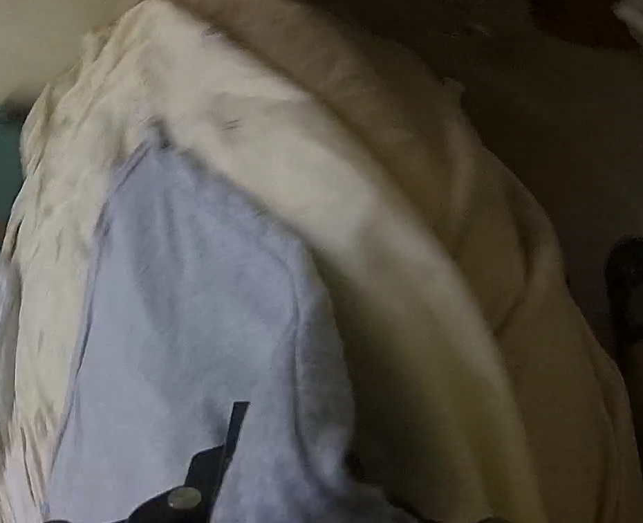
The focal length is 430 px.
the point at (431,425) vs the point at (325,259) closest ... the point at (431,425)
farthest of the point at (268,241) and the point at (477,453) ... the point at (268,241)
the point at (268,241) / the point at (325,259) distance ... 2.6 centimetres
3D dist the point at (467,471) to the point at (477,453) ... 0.5 centimetres
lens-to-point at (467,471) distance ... 9.4 centimetres
